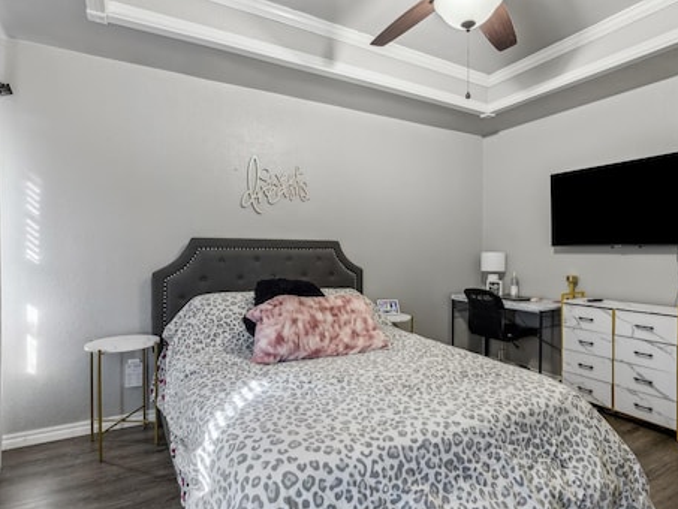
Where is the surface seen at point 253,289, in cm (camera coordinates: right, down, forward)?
(-61, 25, 308)

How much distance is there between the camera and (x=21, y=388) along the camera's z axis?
2.61 metres

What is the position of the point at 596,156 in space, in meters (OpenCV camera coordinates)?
(2.14, -0.82, 3.36)

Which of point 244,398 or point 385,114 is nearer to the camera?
point 244,398

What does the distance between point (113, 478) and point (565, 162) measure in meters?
3.97

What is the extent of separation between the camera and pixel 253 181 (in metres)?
3.19

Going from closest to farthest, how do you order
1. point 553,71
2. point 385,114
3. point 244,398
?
point 244,398 < point 553,71 < point 385,114

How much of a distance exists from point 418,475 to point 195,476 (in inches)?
29.5

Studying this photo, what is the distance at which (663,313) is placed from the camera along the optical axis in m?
2.60

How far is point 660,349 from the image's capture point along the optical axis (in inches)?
103

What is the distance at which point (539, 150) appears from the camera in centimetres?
380

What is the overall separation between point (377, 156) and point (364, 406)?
269 cm

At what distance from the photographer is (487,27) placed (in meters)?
2.14

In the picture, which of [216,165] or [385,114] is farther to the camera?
[385,114]

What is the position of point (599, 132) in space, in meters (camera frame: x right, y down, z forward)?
(2.14, -1.01, 3.32)

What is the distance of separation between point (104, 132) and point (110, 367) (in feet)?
5.01

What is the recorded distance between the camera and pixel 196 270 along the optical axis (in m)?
2.93

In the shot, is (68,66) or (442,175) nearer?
(68,66)

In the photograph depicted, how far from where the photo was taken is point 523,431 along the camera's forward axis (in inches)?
57.8

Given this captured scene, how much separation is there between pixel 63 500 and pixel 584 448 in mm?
2312

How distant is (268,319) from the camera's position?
7.41 feet

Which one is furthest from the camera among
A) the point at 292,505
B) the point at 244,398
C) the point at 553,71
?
the point at 553,71

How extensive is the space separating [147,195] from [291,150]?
3.63 ft
